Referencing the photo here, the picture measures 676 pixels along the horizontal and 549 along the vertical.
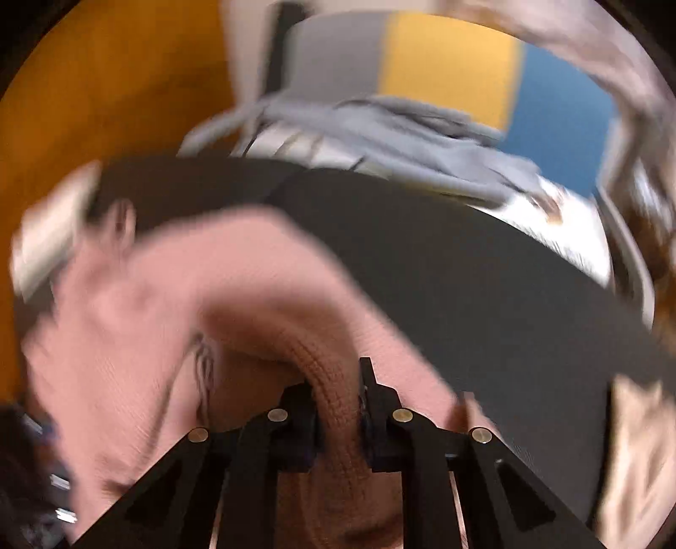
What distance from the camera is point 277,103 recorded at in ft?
2.395

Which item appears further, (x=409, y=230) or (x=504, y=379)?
(x=409, y=230)

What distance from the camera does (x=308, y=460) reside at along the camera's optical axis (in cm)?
6.2

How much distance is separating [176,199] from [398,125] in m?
0.543

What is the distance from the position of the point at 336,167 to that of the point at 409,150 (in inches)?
10.83

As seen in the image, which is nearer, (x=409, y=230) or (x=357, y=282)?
(x=357, y=282)

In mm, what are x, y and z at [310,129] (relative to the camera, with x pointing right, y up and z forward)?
(-74, 454, 603)

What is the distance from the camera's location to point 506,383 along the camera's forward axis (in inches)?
6.49

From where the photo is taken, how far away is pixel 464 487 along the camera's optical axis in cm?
5.4

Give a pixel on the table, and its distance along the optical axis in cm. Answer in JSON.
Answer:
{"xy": [464, 274], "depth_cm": 22.7}

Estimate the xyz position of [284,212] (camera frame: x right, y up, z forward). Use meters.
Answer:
(-0.061, 0.096, 0.285)

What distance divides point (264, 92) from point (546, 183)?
1073 millimetres

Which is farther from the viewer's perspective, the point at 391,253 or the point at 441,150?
the point at 441,150

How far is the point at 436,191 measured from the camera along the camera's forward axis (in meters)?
0.511

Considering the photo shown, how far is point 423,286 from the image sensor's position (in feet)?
0.722

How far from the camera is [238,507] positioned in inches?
1.54

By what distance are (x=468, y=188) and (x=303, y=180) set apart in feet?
1.158

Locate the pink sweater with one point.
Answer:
(147, 316)

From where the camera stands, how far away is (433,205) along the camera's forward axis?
289 mm
